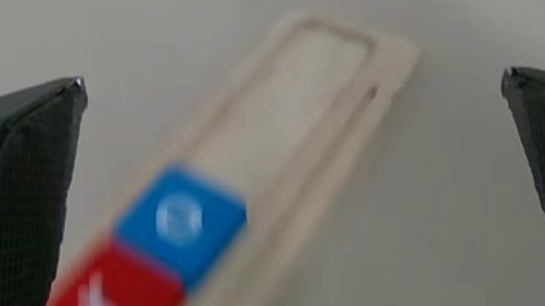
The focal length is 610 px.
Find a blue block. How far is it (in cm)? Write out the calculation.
Location: (186, 220)
Opposite edges: (144, 195), (223, 251)
Apparent size = sqrt((223 - 144)^2 + (251 - 195)^2) = 97 px
Real size ≈ 3.0 cm
Depth = focal length * real size / apparent size = 610 * 3.0 / 97 = 18.9 cm
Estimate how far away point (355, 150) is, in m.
0.212
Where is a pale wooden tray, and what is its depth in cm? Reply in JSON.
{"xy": [281, 135], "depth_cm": 21.8}
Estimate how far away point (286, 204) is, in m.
0.196
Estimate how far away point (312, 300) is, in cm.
17.1
